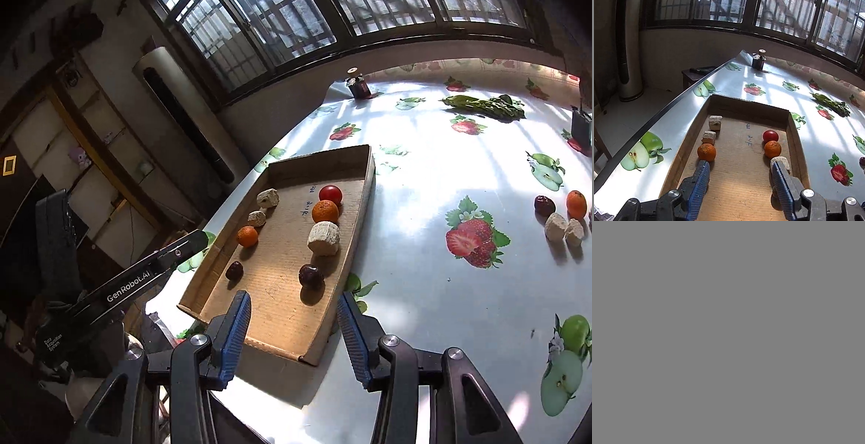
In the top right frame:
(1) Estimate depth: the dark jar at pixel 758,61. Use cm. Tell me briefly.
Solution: Close to 67.9 cm.
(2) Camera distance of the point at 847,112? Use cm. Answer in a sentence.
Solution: I'd estimate 47.8 cm.
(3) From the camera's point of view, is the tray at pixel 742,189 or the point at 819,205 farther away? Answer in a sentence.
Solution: The tray at pixel 742,189 is further away.
